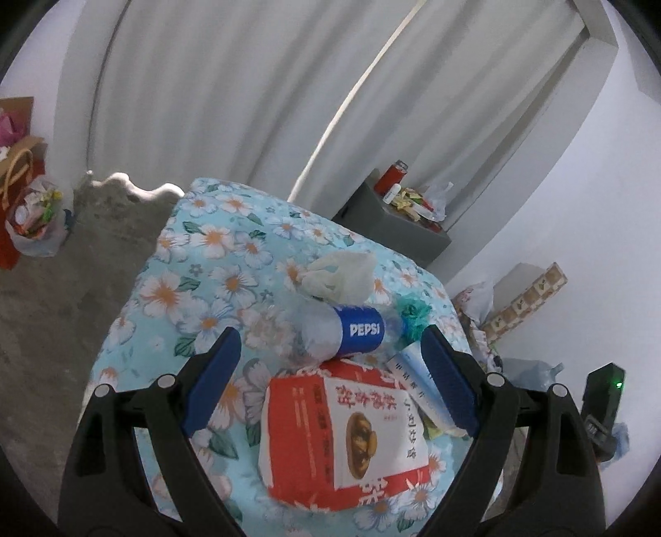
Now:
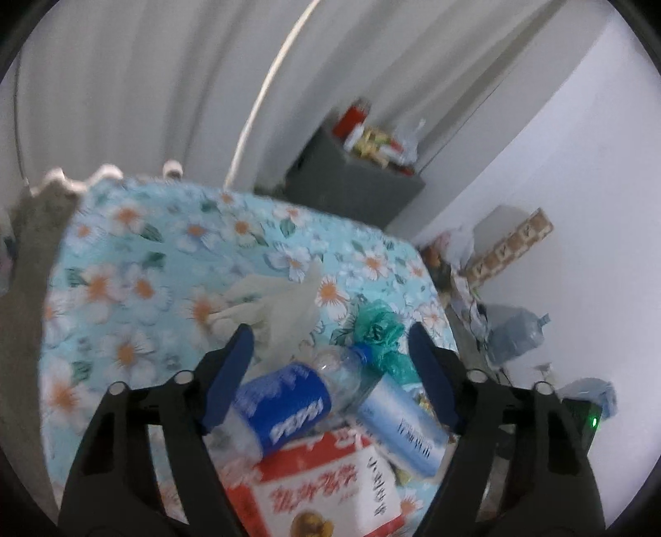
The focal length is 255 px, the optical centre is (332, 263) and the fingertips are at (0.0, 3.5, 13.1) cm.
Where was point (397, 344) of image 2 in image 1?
[426, 321]
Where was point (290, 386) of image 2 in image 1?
[361, 309]
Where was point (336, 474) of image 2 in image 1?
[382, 397]
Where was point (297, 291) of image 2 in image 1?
[363, 260]
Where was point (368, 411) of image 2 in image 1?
[407, 356]
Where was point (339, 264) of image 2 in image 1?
[384, 272]
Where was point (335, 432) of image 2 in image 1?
[381, 370]
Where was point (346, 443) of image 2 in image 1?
[388, 381]
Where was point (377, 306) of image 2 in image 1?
[411, 297]
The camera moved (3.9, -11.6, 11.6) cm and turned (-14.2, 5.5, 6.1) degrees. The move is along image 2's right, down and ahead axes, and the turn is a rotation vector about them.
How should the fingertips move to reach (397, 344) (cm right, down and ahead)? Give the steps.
Match in image 1: (426, 321)
Lens distortion: small
Without the rotation = (426, 321) rotated by (14.2, -5.5, -6.1) degrees = (399, 248)
Parallax in y = 248 - 344 = -96 px
Pixels from centre = 248 - 263 = -15 px
Depth = (focal length · move down - pixels from centre · move ahead) / parallax = (255 · (-11.6) - (-15) · 11.6) / (-96) = (-2958 - (-174)) / (-96) = -2784 / (-96) = 29.0 cm
Right of the camera ≈ 7.9 cm
Down from the camera ≈ 9.9 cm
From the fingertips = (right, down, depth) - fingertips = (7.9, 9.9, 29.0) - (0.0, 3.5, 13.1) = (7.9, 6.4, 15.9) cm
Between the fingers? no
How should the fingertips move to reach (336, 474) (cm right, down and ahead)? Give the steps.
Match in image 1: (382, 397)
Lens distortion: too large to triangulate
Estimated depth ≈ 17.2 cm
Right of the camera ≈ 0.4 cm
Down from the camera ≈ 19.3 cm
From the fingertips = (right, down, depth) - fingertips = (0.4, 19.3, 17.2) - (0.0, 3.5, 13.1) = (0.4, 15.8, 4.1) cm
Between the fingers? no
